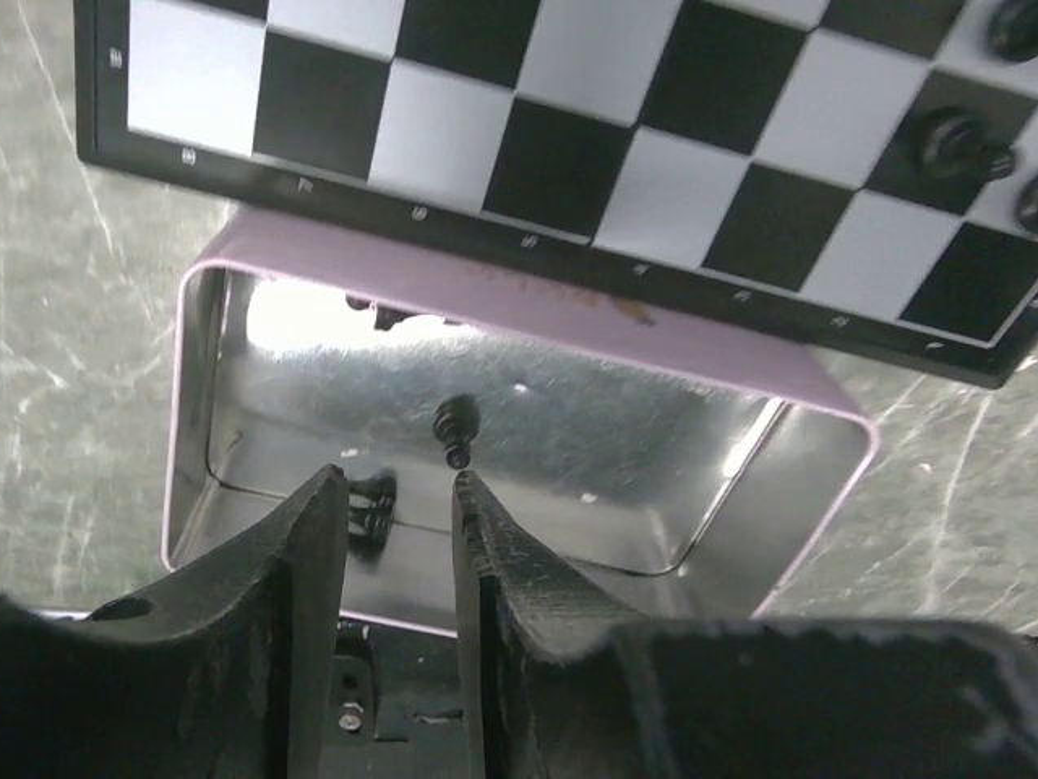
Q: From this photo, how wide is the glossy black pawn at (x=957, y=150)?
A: 2.1 centimeters
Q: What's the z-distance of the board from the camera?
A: 18.2 centimeters
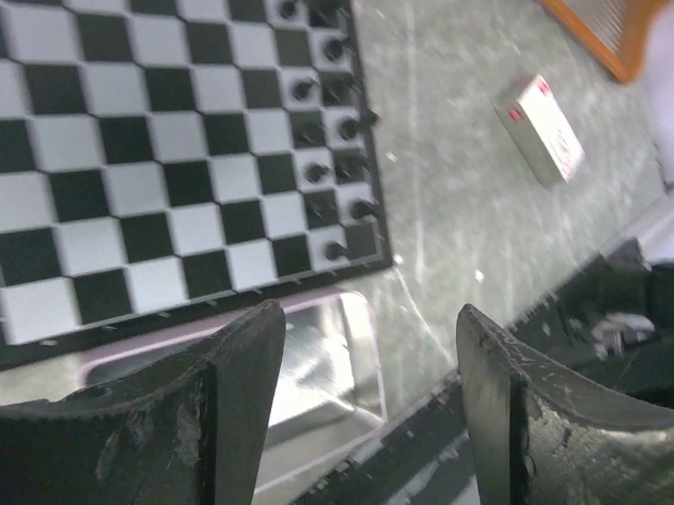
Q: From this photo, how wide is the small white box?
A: 6.1 centimeters
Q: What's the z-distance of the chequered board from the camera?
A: 29.7 centimeters
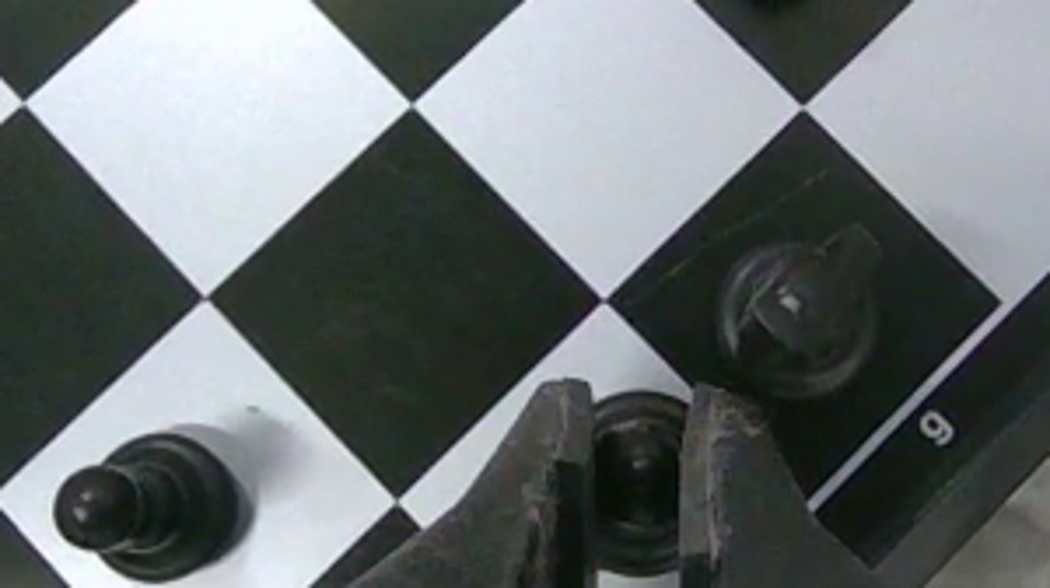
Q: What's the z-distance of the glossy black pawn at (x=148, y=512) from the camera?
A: 15.9 centimeters
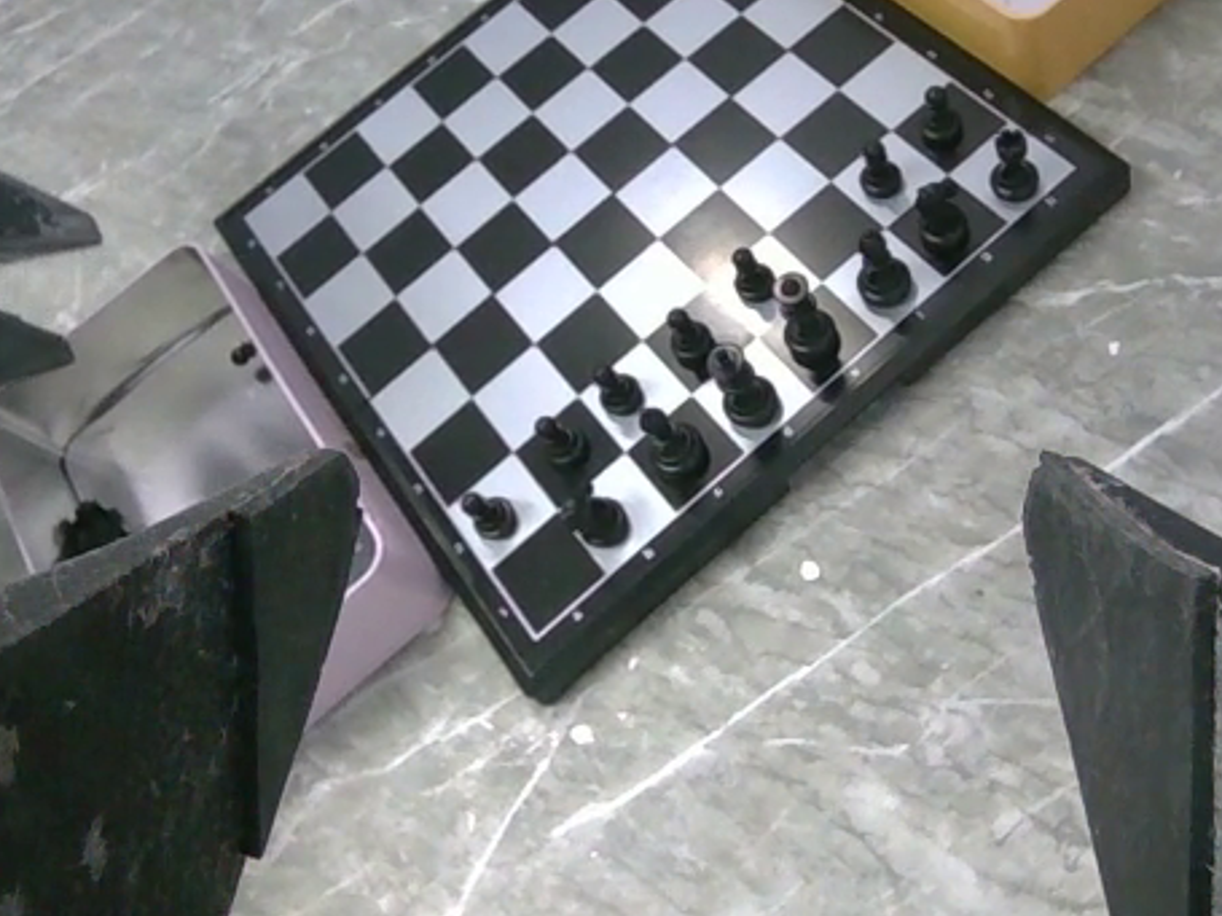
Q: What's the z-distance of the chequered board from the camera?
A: 49.0 centimeters
